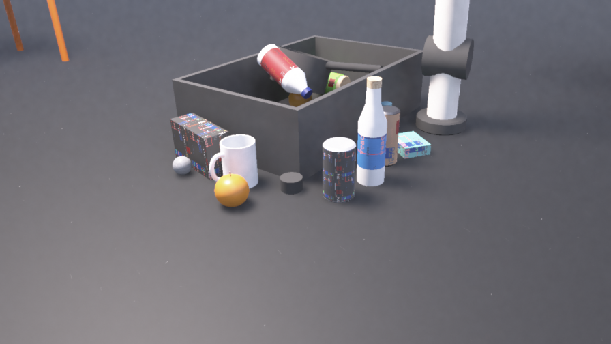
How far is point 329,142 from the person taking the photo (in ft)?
3.24

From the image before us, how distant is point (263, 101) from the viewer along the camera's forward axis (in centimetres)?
107.7

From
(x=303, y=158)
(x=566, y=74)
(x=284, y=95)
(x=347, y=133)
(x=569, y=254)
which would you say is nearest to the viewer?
(x=569, y=254)

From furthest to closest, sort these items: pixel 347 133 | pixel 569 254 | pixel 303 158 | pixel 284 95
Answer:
pixel 284 95
pixel 347 133
pixel 303 158
pixel 569 254

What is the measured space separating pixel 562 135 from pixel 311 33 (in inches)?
58.55

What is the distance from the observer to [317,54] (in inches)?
65.53

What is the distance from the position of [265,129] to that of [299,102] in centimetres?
37.6

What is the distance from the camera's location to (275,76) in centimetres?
133.7

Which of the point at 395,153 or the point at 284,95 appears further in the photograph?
the point at 284,95

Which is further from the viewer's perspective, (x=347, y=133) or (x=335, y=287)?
(x=347, y=133)

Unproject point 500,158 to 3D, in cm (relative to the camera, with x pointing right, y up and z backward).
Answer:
(46.7, 3.3, -118.6)

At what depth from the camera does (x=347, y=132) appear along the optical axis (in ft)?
3.96

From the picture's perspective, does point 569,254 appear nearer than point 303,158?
Yes

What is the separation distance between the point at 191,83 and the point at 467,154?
27.34 inches

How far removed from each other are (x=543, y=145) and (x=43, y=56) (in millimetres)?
2048

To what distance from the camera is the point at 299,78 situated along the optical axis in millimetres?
1310

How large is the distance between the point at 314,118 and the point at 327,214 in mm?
225

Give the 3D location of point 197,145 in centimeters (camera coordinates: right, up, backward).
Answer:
(-24.3, 6.0, -111.2)

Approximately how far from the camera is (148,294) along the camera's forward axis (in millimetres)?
783

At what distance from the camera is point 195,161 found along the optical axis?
1149 millimetres

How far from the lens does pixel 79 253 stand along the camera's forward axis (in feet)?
2.90

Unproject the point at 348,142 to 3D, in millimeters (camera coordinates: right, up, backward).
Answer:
(86, 58, -986)

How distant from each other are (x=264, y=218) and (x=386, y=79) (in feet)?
1.81
